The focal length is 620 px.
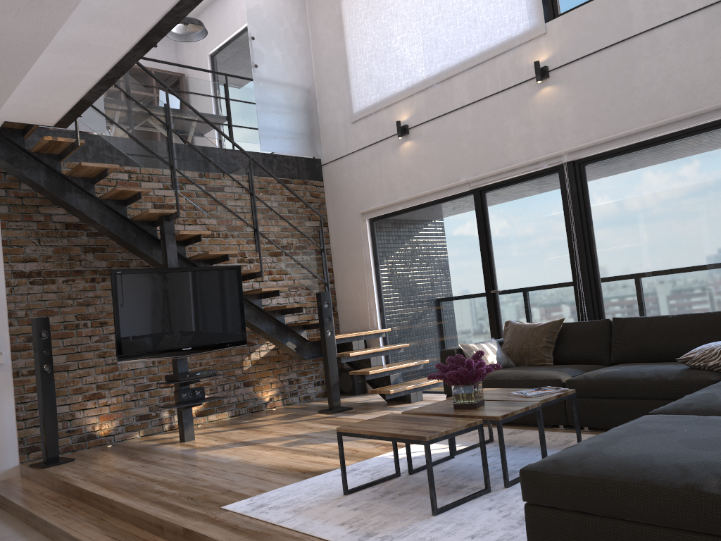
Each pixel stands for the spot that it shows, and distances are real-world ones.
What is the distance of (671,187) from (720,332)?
1.32 meters

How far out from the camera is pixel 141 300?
5172mm

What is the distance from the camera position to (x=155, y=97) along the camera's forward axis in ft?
17.9

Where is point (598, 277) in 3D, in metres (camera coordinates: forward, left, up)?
(5.34, -2.04, 0.02)

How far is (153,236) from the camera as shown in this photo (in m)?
5.76

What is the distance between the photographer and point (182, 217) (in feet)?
21.5

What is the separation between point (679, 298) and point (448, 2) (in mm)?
3639

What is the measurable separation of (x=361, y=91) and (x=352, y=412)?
3.70 m

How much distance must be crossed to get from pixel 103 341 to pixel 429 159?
3713 mm

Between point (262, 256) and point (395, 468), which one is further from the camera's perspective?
point (262, 256)

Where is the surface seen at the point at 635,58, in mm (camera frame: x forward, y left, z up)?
(4950, -2180, 1759)

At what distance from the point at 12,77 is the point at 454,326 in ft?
15.3

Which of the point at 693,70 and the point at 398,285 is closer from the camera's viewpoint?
the point at 693,70

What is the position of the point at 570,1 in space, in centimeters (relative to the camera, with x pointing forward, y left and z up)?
(540, -182, 241)

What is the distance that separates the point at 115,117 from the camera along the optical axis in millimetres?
5195

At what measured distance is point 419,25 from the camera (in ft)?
21.6

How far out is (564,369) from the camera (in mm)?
4522

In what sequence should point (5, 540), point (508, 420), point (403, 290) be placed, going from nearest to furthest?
point (508, 420), point (5, 540), point (403, 290)

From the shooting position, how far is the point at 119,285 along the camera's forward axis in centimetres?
506

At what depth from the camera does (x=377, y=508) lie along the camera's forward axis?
9.69ft

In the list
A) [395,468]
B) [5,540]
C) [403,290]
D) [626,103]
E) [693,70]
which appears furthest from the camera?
[403,290]

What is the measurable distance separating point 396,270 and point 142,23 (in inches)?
166

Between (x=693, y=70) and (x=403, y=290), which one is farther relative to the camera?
(x=403, y=290)
